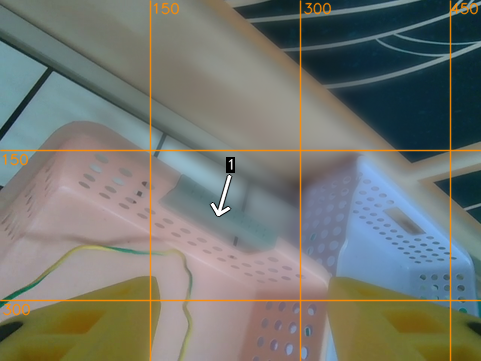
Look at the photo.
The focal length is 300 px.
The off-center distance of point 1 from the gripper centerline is 0.6 in left.
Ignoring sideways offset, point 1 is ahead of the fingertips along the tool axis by 3.5 in.
